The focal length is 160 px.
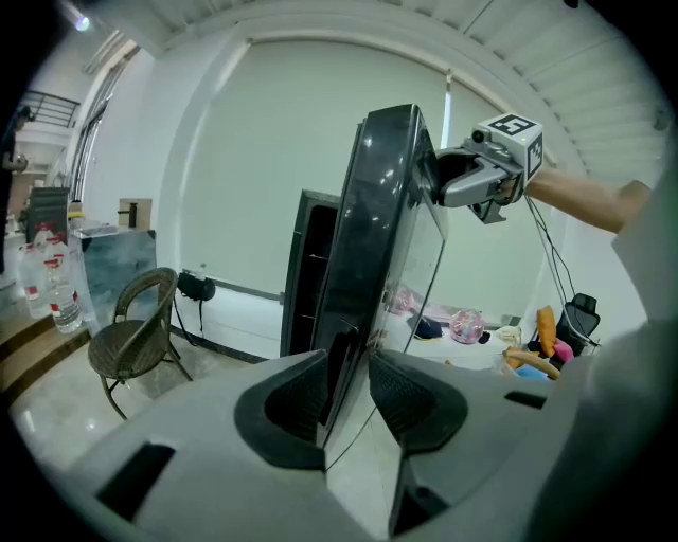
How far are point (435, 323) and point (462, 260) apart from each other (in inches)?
20.42

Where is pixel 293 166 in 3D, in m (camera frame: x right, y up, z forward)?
(-0.308, 0.638, 0.851)

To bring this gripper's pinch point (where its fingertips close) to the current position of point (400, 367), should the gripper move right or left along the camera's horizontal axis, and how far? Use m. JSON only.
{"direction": "right", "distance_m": 0.020}

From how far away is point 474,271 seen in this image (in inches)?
43.04

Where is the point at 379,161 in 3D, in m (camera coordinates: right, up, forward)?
(0.022, 0.069, 0.088)

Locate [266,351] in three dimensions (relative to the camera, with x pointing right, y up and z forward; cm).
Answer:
(-50.2, -52.0, 90.7)

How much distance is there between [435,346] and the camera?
3.291 ft

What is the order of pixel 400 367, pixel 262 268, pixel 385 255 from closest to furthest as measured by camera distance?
pixel 400 367
pixel 385 255
pixel 262 268

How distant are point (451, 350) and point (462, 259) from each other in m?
0.690

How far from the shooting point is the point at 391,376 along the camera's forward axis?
74 mm

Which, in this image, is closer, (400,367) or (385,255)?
(400,367)

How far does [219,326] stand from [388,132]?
48.34 inches

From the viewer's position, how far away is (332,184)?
0.895 meters

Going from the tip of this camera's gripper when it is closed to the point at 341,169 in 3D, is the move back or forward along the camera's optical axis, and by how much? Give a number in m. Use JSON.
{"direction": "forward", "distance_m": 0.763}

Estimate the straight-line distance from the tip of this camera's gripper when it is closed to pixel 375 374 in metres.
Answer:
0.026

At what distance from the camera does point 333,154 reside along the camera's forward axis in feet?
2.766

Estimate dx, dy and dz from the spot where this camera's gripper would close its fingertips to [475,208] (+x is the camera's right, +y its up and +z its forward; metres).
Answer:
(0.197, 0.153, 0.092)

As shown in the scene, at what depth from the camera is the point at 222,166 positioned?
31.71 inches

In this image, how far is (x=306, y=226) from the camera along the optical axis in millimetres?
388

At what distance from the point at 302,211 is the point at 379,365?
0.381 metres

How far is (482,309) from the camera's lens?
120.1 cm

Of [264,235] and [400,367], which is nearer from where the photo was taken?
[400,367]

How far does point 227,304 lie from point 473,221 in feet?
6.075

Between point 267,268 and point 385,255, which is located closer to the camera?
point 385,255

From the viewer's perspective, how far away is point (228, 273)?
101.4 centimetres

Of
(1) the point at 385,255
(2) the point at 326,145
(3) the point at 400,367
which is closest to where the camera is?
(3) the point at 400,367

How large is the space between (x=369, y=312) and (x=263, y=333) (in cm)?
100.0
